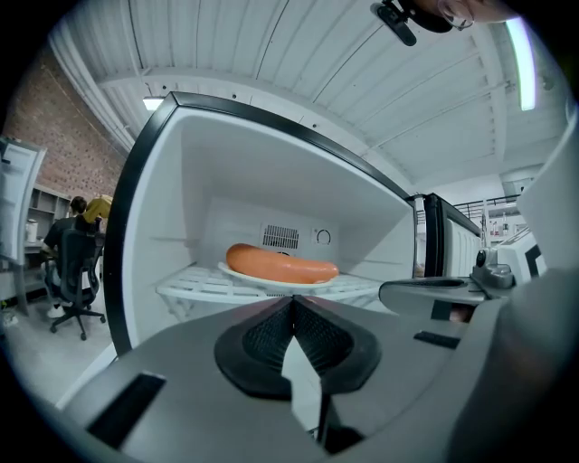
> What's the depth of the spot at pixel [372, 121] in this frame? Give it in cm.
137.9 centimetres or so.
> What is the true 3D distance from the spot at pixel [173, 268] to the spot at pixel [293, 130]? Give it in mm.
Approximately 190 millimetres.
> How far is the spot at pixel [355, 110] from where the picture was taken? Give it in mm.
The depth is 1288 millimetres.
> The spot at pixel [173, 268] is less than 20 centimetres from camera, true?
yep
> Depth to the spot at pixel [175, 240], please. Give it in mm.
Roughly 118 millimetres.
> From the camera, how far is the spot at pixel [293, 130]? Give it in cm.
11.5 centimetres from the camera.
